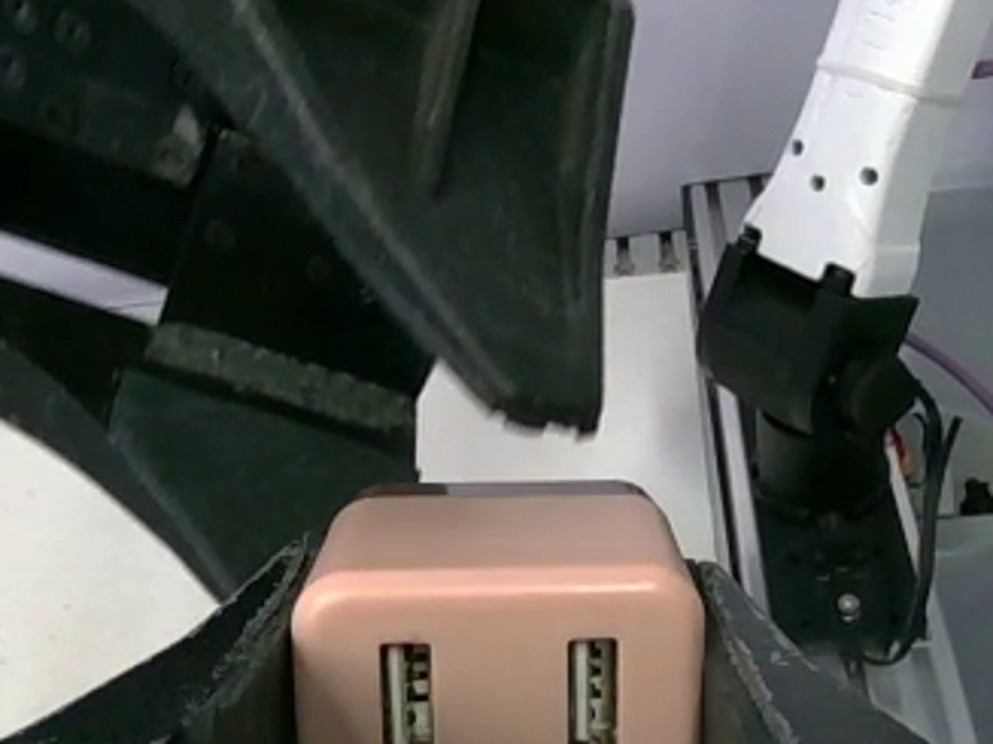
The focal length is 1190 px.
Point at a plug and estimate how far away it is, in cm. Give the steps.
Pixel: (499, 639)
Endpoints: (296, 654), (703, 646)
Span in pixels = sqrt((703 - 296)^2 + (654 - 646)^2) = 407 px
Actual span: about 3.9 cm
Depth = focal length * actual span / span in pixels = 1190 * 3.9 / 407 = 11.4 cm
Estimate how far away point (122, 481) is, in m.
0.184
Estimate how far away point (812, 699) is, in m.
0.097
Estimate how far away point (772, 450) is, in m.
0.559
